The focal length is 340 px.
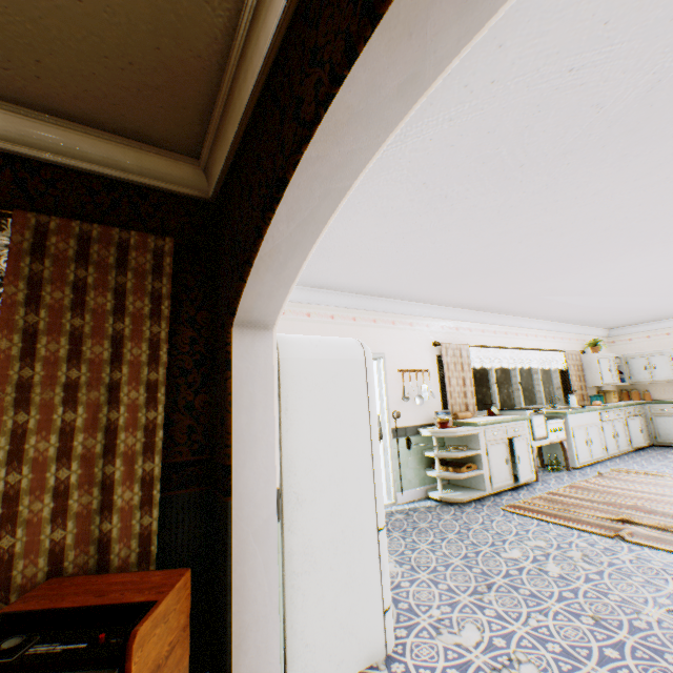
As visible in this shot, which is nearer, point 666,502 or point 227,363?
point 227,363

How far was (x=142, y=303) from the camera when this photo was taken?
1923 millimetres

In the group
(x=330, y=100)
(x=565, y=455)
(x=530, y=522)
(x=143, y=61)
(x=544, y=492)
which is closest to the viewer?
(x=330, y=100)

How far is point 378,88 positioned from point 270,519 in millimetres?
1959

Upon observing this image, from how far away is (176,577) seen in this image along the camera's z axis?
140 cm

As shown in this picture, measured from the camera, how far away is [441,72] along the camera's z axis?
962 millimetres

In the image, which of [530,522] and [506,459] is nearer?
[530,522]

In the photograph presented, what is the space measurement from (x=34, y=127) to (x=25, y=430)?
162 cm

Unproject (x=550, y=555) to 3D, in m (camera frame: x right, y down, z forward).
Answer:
(2.06, 2.11, 3.24)

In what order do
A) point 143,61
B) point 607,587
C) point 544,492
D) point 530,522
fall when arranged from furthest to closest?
point 544,492, point 530,522, point 607,587, point 143,61

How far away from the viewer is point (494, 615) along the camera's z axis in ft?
7.93

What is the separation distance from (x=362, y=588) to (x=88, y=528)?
158cm

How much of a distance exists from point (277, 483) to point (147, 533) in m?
0.69

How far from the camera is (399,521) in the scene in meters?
4.38

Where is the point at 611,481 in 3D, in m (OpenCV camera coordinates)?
(4.55, 2.39, 5.56)

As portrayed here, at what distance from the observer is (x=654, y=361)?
8.81 meters

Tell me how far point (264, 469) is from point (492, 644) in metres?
1.88

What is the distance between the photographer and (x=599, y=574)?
2867 millimetres

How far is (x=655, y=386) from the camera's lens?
29.8 ft

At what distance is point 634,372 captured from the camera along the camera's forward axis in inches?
360

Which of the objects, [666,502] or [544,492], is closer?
[666,502]

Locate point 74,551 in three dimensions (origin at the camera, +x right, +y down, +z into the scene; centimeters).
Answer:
(-124, 102, 159)

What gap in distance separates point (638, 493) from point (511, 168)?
520 centimetres
